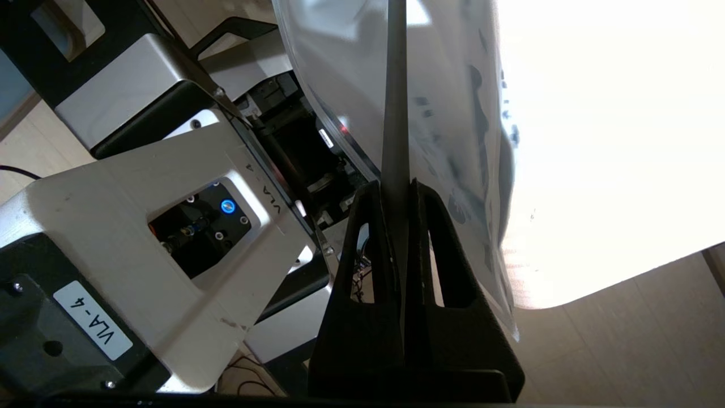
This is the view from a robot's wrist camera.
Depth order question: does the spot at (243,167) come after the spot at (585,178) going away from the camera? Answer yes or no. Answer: yes
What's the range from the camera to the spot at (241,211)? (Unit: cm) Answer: about 42.3cm
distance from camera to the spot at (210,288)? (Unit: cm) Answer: about 23.8cm
